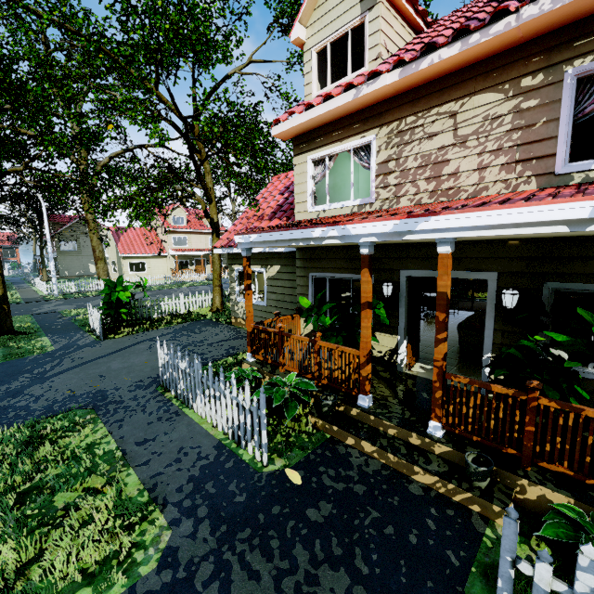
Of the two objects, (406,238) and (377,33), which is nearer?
(406,238)

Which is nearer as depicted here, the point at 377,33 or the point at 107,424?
the point at 107,424

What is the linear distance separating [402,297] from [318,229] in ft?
8.21

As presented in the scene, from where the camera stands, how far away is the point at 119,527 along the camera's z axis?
138 inches

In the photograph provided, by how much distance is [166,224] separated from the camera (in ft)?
120

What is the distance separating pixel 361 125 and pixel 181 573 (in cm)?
786

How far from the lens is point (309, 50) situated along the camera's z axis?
7258 millimetres

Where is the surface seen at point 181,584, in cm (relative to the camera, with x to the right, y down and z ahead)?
(-111, 277, 286)

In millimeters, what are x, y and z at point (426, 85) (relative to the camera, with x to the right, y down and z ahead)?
(2403, -3918, 5512)

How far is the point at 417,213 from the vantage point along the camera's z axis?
13.5 ft

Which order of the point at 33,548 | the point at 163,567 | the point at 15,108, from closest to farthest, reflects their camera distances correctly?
the point at 163,567 < the point at 33,548 < the point at 15,108

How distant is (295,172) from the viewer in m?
8.05

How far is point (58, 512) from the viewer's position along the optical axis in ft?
12.3

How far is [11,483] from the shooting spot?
163 inches

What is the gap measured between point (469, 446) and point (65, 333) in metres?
14.8

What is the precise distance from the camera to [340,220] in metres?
5.26

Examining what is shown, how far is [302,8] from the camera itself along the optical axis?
22.7 feet

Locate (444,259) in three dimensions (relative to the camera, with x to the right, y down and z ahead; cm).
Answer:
(194, -50, 393)

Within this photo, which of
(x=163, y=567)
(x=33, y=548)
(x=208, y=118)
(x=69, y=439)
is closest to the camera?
(x=163, y=567)

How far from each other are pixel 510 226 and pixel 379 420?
3314 millimetres

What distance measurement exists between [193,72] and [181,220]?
26365 millimetres

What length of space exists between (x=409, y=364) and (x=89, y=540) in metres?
5.95

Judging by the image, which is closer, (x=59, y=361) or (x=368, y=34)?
(x=368, y=34)
